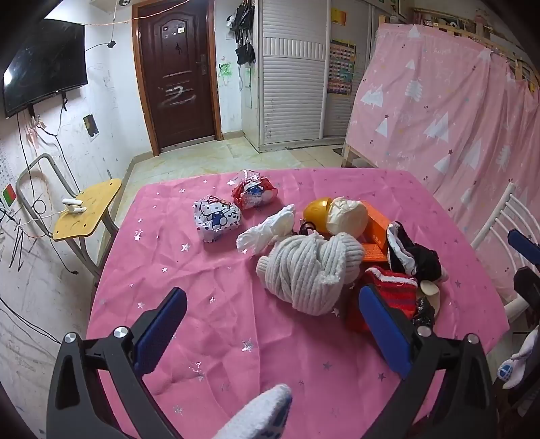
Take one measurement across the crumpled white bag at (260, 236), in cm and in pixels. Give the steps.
Actual size: about 6.6 cm
Edge pixels: (239, 250), (294, 216)
Size in the image = sqrt((294 - 239)^2 + (250 - 216)^2) = 65 px
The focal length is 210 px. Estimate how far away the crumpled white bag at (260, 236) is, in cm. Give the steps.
Depth = focal length * actual size / size in the image = 210 * 6.6 / 65 = 21.3 cm
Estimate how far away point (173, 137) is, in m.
2.147
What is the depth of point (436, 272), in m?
0.165
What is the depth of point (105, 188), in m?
0.702
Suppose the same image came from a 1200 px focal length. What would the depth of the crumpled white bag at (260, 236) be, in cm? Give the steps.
Depth = focal length * actual size / size in the image = 1200 * 6.6 / 65 = 121.8 cm
